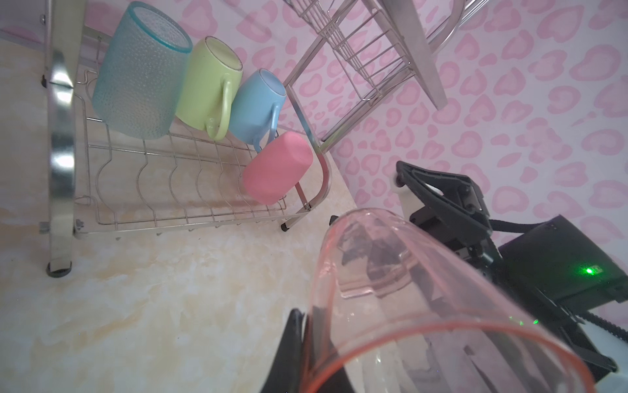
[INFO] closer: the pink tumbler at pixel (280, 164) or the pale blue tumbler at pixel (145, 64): the pale blue tumbler
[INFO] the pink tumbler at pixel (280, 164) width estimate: 2.8 in
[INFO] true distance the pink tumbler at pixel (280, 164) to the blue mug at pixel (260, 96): 4.7 in
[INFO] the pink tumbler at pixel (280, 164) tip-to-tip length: 4.7 in
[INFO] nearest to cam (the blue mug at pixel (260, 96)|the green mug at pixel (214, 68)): the green mug
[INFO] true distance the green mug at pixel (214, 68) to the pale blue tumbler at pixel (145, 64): 3.5 in
